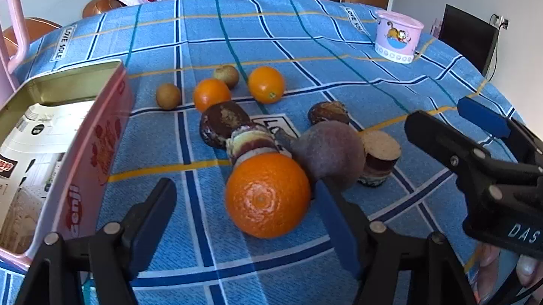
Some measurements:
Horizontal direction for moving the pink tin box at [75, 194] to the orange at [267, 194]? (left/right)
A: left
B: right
B
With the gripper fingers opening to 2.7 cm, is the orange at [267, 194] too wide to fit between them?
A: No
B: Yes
B
